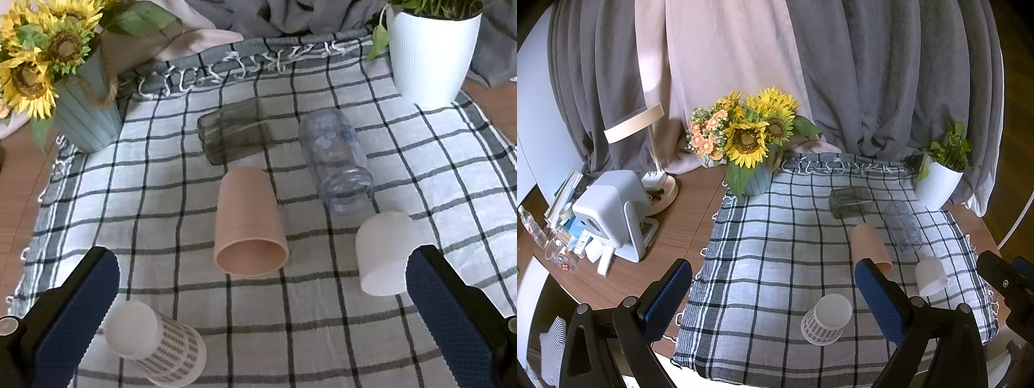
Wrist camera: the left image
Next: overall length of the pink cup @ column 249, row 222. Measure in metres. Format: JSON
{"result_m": 0.125}
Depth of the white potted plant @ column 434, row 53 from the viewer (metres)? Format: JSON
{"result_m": 0.434}
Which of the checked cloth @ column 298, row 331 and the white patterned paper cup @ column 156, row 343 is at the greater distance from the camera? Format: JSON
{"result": "checked cloth"}
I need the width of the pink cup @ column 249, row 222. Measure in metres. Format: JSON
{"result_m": 0.069}
